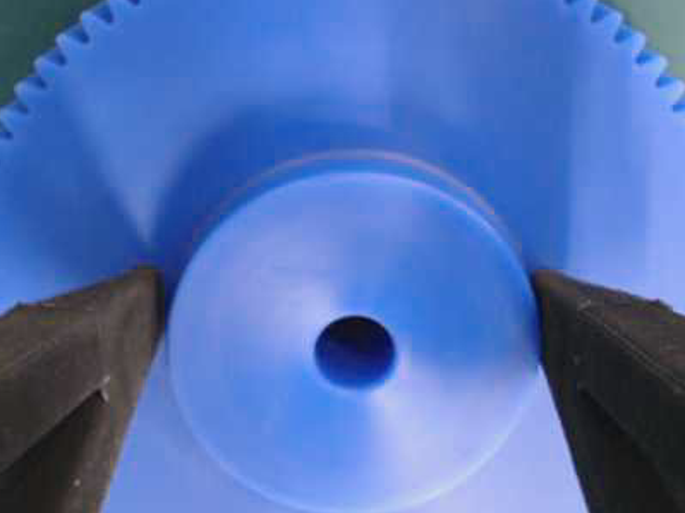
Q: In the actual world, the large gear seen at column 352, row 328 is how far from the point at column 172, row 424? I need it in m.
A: approx. 0.032 m
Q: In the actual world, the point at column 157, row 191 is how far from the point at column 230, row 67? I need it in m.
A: approx. 0.021 m
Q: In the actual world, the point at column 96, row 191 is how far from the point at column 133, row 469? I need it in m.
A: approx. 0.045 m
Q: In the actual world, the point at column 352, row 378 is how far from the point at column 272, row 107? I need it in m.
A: approx. 0.042 m
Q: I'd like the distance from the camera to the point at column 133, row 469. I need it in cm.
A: approx. 17.4 cm
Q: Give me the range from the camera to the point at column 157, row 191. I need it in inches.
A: approx. 6.4 in
